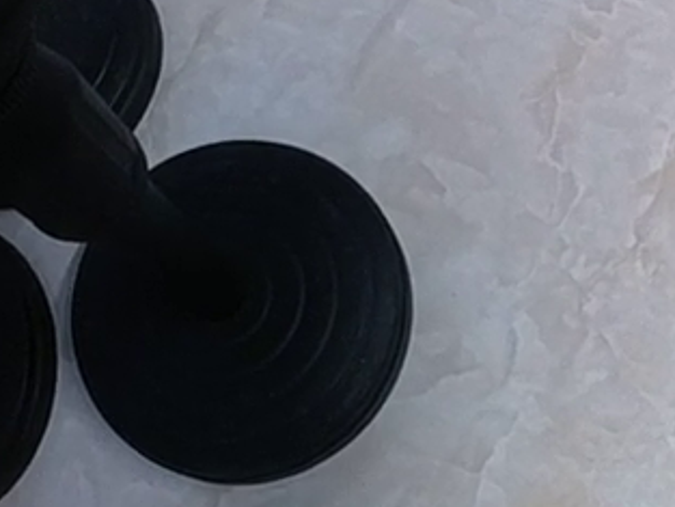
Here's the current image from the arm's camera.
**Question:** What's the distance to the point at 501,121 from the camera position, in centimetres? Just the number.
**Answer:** 25.1

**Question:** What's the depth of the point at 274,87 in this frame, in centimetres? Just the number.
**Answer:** 26.6

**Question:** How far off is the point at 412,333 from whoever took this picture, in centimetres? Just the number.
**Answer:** 23.4

